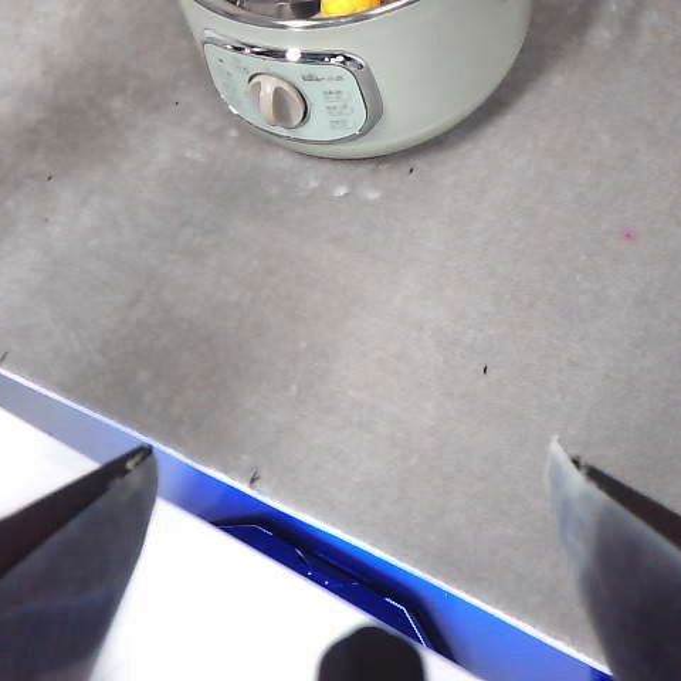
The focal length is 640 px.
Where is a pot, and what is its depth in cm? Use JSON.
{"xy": [366, 64], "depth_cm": 37.6}
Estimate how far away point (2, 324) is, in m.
0.478
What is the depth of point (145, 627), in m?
0.381
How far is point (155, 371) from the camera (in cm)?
44.4
